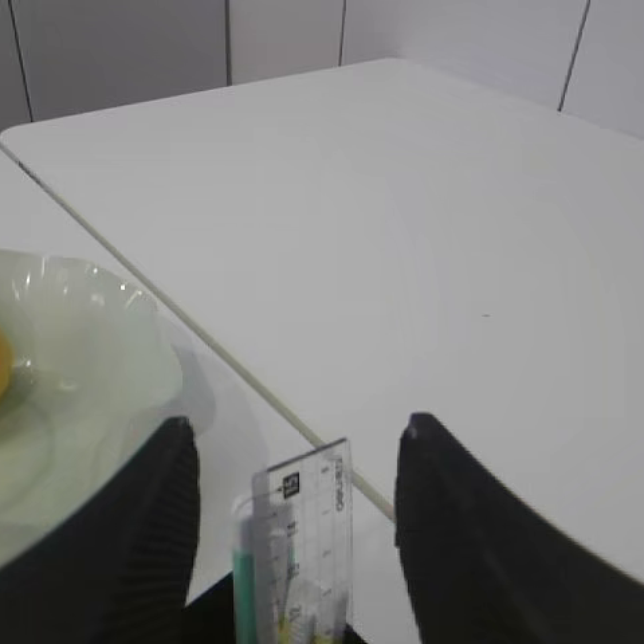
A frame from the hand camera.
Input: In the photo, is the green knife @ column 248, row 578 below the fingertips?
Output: Yes
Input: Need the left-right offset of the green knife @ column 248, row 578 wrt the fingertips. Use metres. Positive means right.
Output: -0.011
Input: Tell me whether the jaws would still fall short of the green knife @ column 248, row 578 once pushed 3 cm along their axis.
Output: No
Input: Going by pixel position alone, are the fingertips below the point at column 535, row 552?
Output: No
